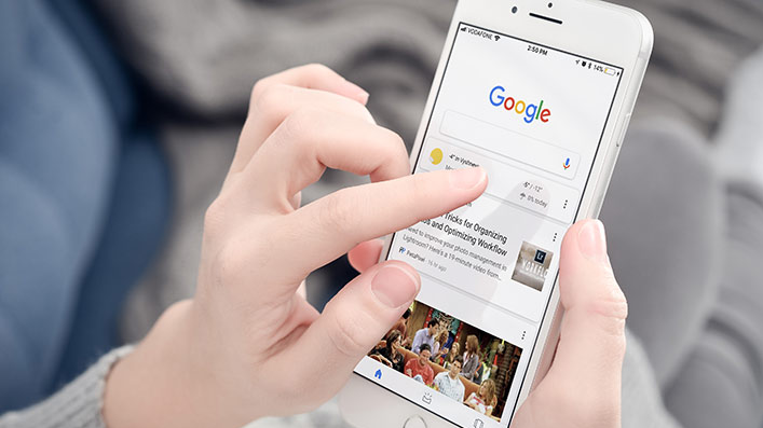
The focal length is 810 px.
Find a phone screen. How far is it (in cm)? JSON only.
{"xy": [495, 230], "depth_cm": 31.4}
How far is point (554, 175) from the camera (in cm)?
30.8
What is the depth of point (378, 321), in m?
0.282
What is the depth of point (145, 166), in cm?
60.8
